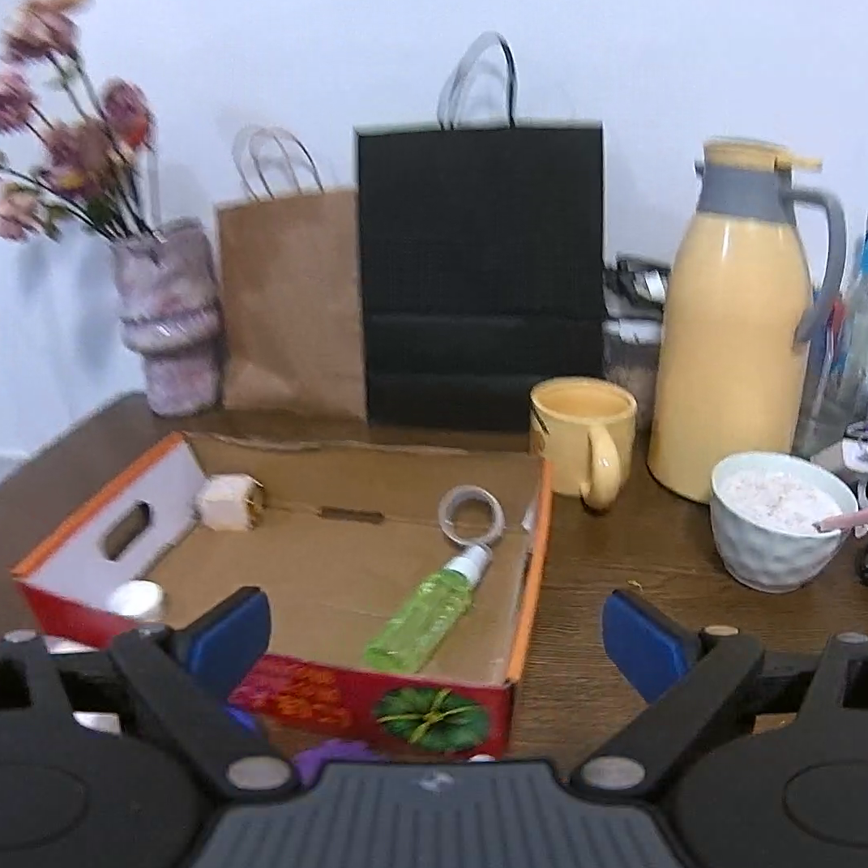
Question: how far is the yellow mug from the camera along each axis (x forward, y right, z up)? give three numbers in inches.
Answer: [18.9, 4.9, 0.2]

